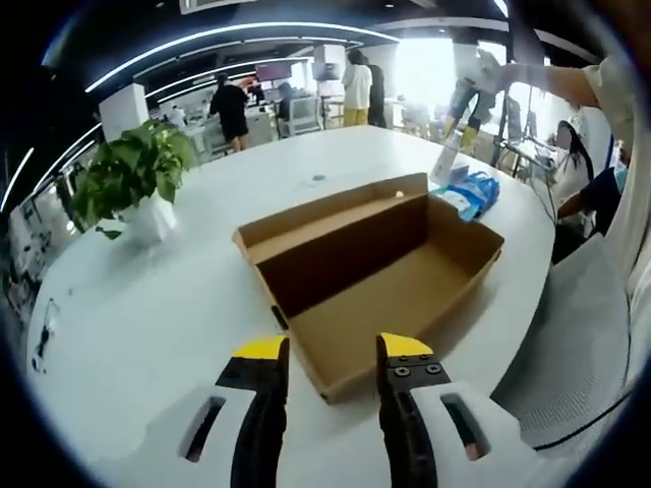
From the viewpoint of this photo, the cardboard shoe box at (376, 269) is 32.2 cm away.
From the viewpoint of this photo, the surface at (344, 348) is 23.1 cm away.
From the viewpoint of this photo, the surface at (313, 336) is 24.4 cm away.
From the viewpoint of this photo, the blue pack at (474, 191) is 43.8 cm away.
From the viewpoint of this photo, the surface at (327, 406) is 17.9 cm away.
From the viewpoint of this photo, the surface at (215, 125) is 224.4 cm away.
From the viewpoint of this photo, the surface at (311, 159) is 72.5 cm away.
